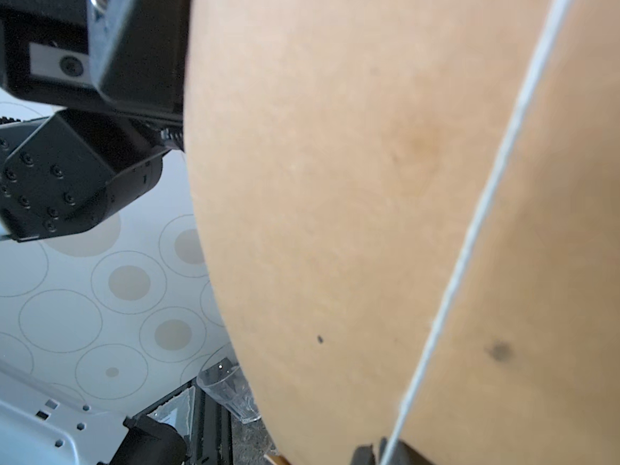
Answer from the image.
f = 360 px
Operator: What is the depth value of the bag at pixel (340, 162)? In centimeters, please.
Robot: 6.7 cm
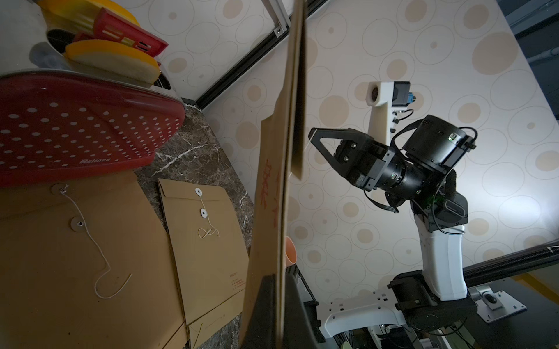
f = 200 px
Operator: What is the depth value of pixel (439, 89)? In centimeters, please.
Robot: 62.0 cm
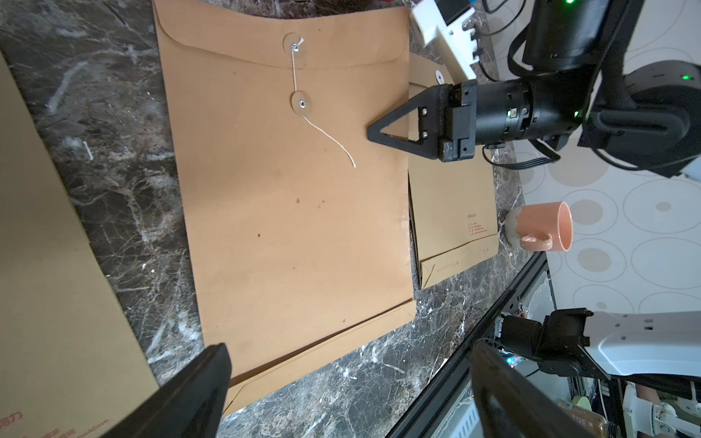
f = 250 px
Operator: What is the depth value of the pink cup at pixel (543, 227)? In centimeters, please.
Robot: 46.2 cm
